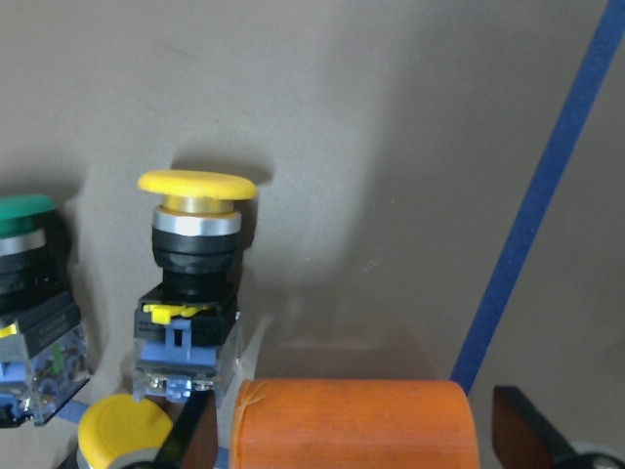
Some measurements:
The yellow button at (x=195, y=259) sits 7.3 centimetres from the gripper's fingertips.
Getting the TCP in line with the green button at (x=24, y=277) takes 11.2 centimetres to the left and 4.3 centimetres up.
